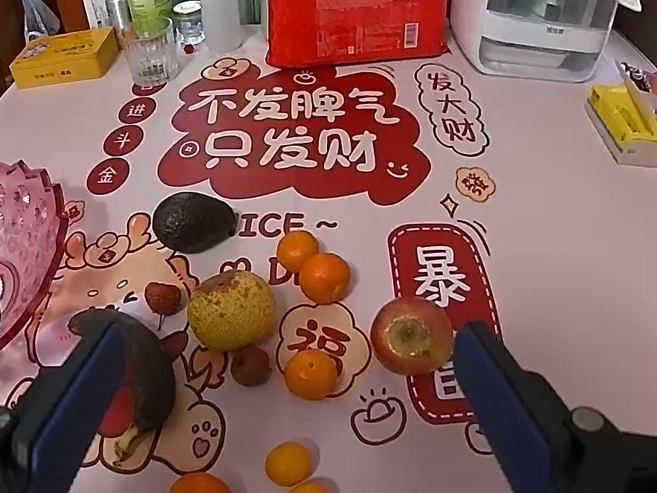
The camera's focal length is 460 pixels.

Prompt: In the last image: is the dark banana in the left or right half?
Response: left

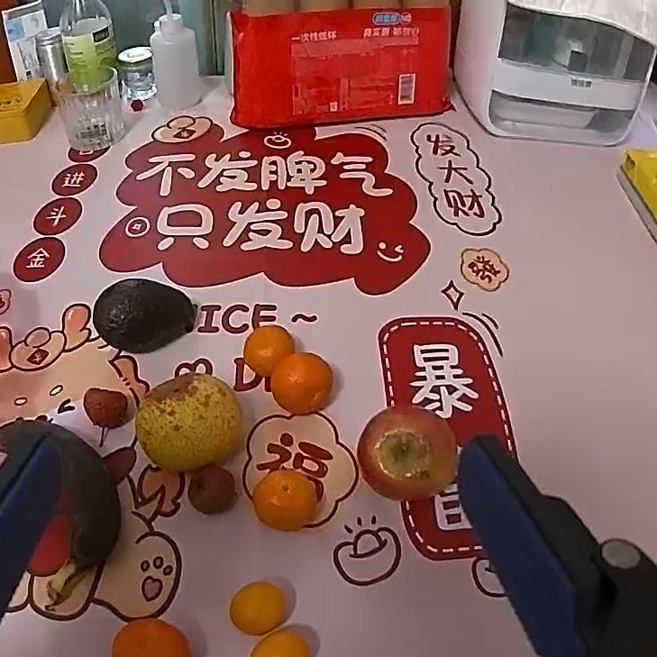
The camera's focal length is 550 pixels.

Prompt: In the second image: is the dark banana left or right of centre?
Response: left

